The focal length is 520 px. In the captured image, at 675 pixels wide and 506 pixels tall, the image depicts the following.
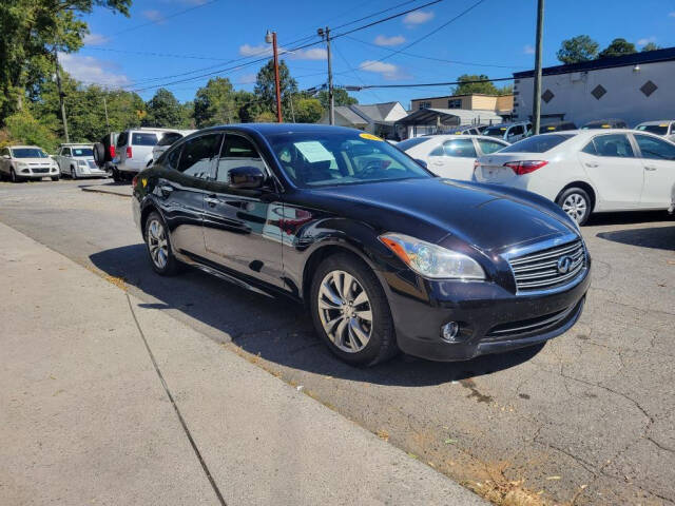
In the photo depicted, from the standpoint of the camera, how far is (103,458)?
8.02ft

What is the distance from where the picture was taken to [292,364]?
11.4ft

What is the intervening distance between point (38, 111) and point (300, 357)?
59.2 m

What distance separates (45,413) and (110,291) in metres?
2.43

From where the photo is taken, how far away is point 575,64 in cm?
2731

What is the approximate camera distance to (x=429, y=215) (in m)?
3.21

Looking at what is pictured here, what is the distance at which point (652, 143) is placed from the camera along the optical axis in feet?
25.5

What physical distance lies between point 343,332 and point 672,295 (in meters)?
3.16

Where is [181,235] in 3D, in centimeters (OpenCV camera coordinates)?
(-151, -17, 505)

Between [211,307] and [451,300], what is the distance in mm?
2539

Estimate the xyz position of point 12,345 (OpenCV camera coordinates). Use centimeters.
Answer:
(-242, 69, 385)

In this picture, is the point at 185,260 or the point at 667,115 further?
the point at 667,115

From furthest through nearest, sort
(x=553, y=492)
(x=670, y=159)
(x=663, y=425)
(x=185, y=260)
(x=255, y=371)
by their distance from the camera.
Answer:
1. (x=670, y=159)
2. (x=185, y=260)
3. (x=255, y=371)
4. (x=663, y=425)
5. (x=553, y=492)

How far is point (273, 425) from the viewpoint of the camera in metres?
2.70

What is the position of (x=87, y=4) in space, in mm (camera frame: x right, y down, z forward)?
(-16915, -16773, 35031)

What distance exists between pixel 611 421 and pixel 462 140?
8.40 metres

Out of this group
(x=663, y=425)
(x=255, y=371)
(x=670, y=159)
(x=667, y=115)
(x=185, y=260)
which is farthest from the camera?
(x=667, y=115)

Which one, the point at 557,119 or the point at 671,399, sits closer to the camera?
the point at 671,399

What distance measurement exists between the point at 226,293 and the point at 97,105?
8541 cm

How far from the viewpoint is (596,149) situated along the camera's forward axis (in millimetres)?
7586

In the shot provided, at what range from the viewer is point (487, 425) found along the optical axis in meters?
2.70

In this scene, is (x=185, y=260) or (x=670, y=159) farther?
(x=670, y=159)

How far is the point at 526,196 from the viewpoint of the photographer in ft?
13.2
